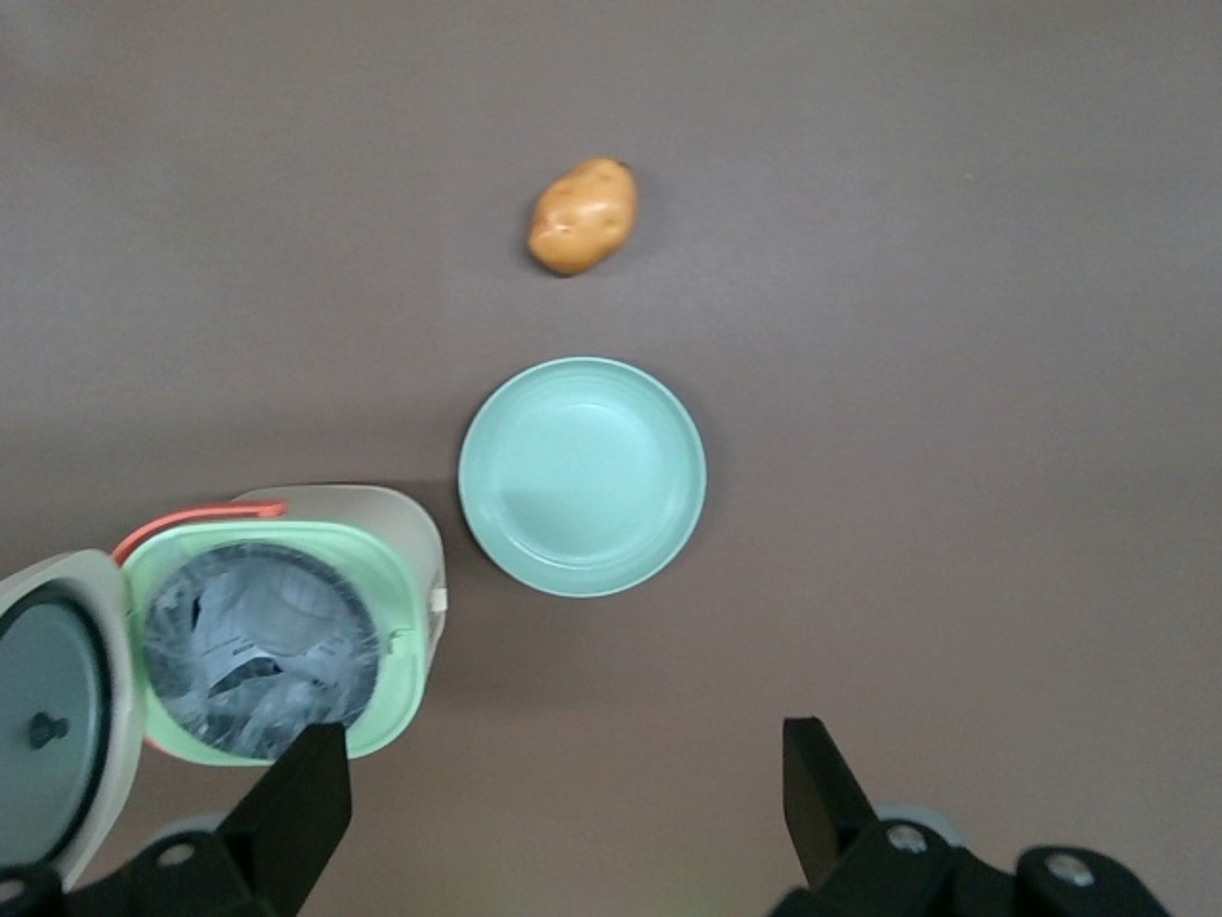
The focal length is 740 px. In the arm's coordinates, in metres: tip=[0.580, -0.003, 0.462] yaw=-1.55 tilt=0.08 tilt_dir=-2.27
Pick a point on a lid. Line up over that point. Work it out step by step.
Lid: at (69, 707)
Spot straight below the gripper: (576, 424)
Offset right in the image ≈ -0.282 m
Offset up in the image ≈ -0.118 m
Image right, in the arm's axes = (cos(yaw), sin(yaw)) = (cos(-1.55), sin(-1.55)) = (0.021, -1.000)
Image up, in the arm's axes = (-sin(yaw), cos(yaw)) = (1.000, 0.021)
Move = offset right * image right + offset up * image up = -0.282 * (0.021, -1.000) + (-0.118) * (1.000, 0.021) = (-0.124, 0.280) m
Goal = tip + move = (0.580, -0.003) + (-0.124, 0.280) = (0.456, 0.277) m
Distance to move = sqrt((-0.124)^2 + 0.280^2) = 0.306 m
Lined up to begin with (within 0.02 m)? 0.306 >= 0.02, so no
